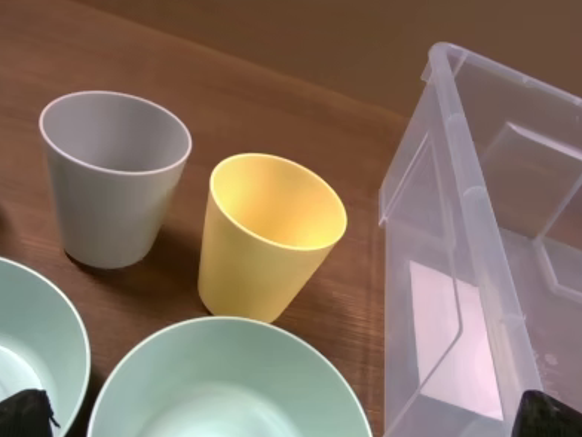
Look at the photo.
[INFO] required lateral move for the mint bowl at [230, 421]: left
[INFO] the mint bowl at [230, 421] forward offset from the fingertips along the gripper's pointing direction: 11.0 cm
